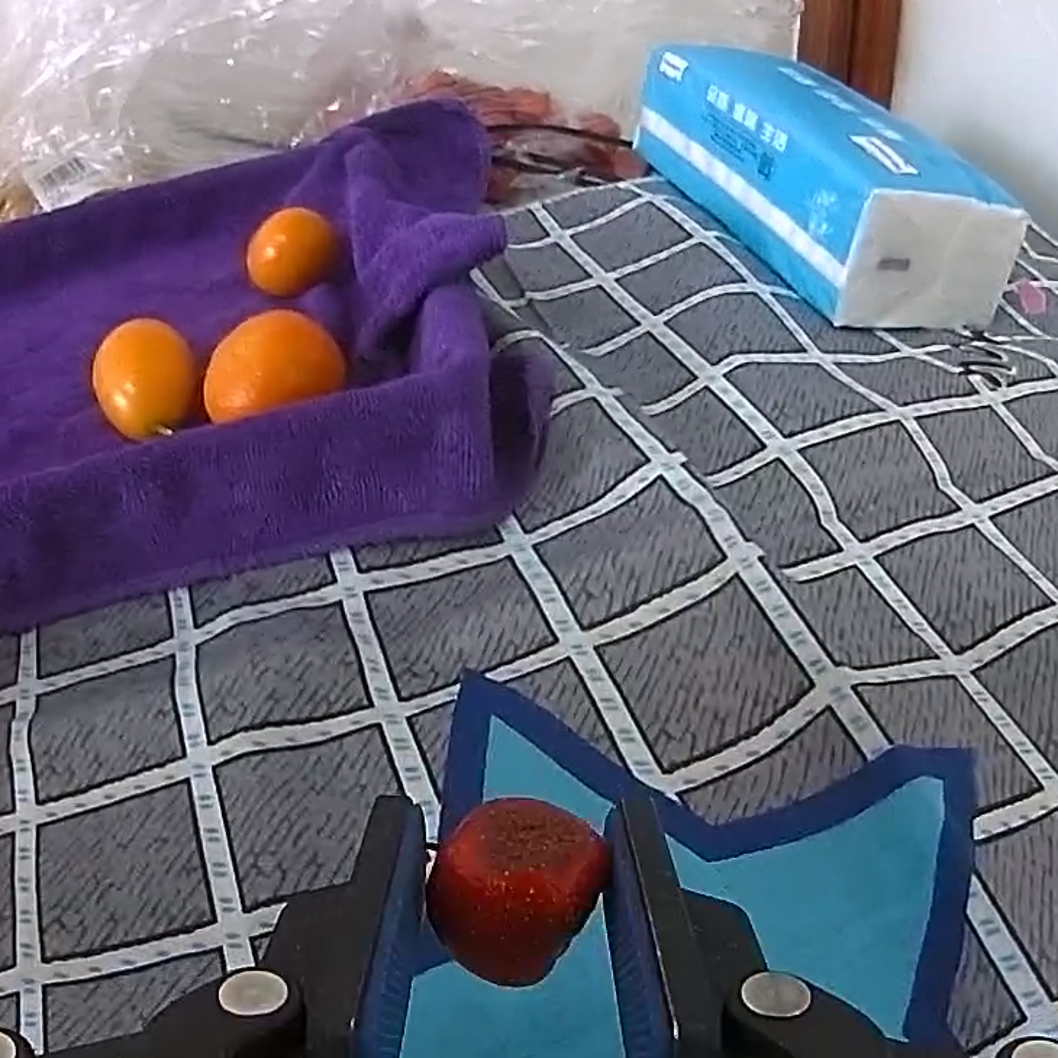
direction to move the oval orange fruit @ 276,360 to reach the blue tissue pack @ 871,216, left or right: right
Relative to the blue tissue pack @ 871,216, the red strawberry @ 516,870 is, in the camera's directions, 4.4 inches left, 6.1 inches down and 5.5 inches back.
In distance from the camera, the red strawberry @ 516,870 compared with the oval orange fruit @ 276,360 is closer.
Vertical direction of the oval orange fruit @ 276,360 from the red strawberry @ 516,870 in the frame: up
